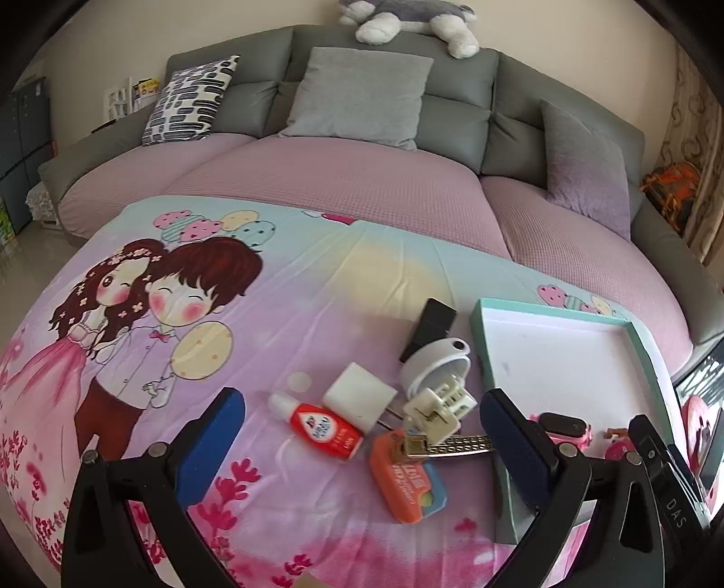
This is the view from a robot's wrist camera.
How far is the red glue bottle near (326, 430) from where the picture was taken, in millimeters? 181 millimeters.
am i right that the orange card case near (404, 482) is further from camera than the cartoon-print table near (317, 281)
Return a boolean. False
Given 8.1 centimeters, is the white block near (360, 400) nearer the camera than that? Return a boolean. False
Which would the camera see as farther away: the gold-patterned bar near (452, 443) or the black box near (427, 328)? The black box.
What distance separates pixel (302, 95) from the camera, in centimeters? 64.1 centimeters.
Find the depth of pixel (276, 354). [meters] 0.233 meters.
